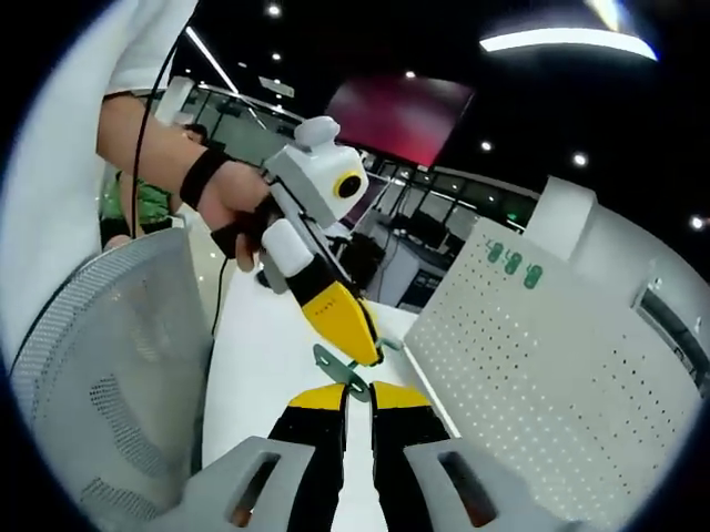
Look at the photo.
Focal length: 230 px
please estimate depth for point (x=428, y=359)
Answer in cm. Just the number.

48.5

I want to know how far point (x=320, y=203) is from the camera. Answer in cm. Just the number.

18.2

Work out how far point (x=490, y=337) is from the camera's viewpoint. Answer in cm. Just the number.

37.3

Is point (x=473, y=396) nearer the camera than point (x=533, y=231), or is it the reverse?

point (x=473, y=396)

